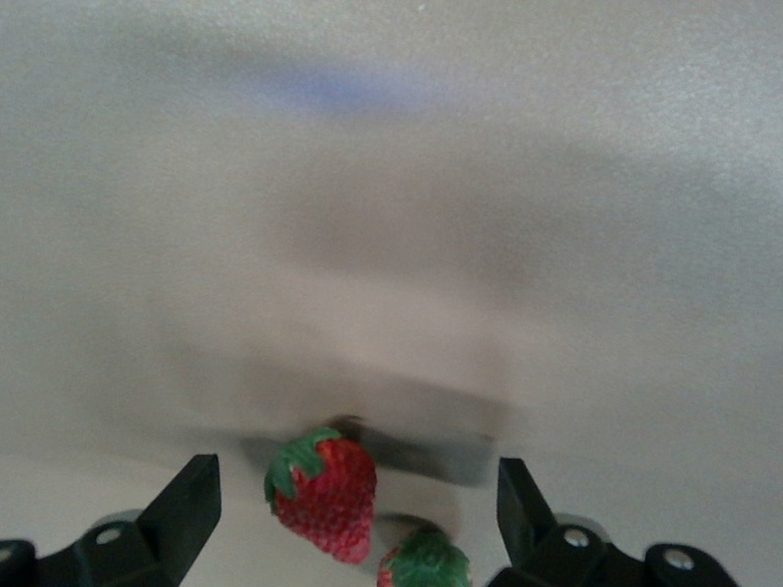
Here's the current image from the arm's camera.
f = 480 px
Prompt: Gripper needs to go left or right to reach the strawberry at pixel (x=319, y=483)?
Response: left

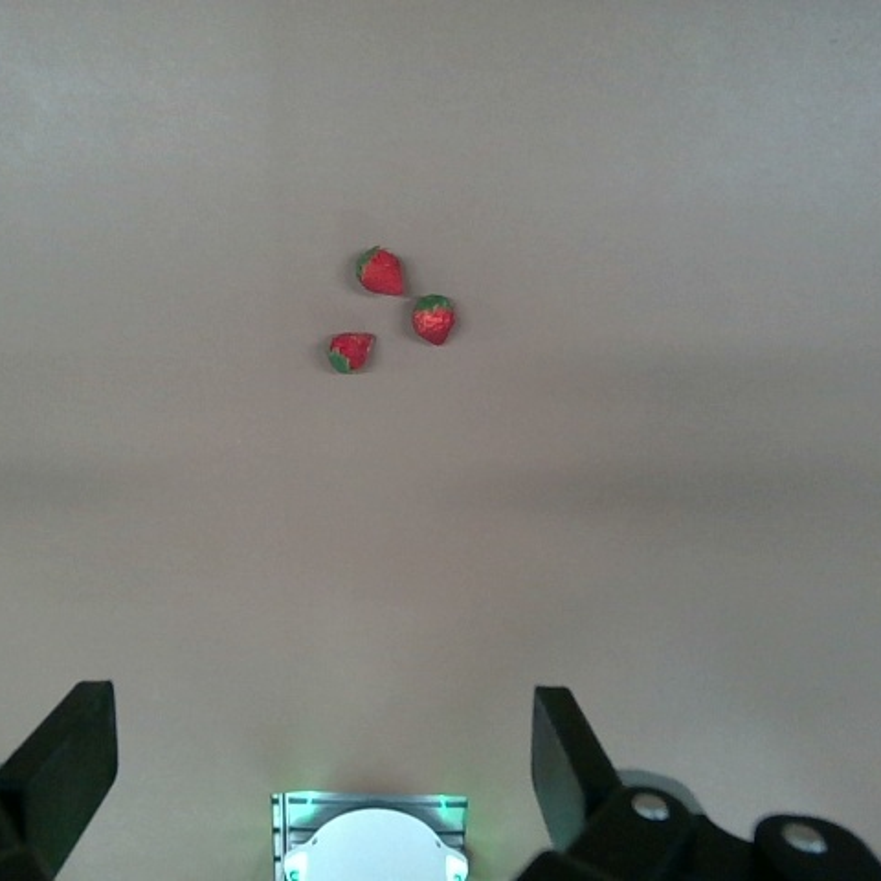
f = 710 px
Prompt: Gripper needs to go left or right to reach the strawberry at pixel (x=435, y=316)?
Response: right

